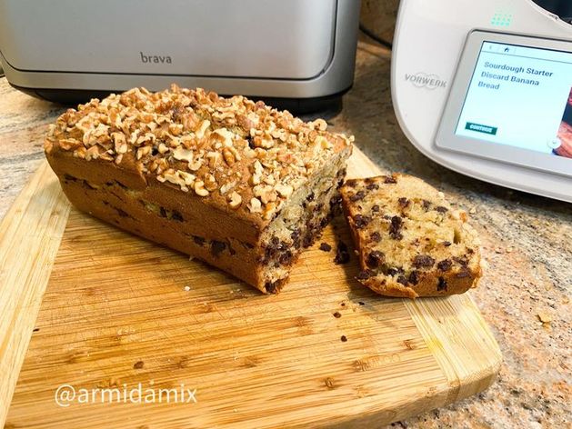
How broad is the sliced banana bread slice? Write numbers in words.
ten centimetres
How broad is the banana bread loaf located at (203, 175)? Write numbers in words.
ten centimetres
The length of the banana bread loaf located at (203, 175) is what? Write numbers in words.
nineteen centimetres
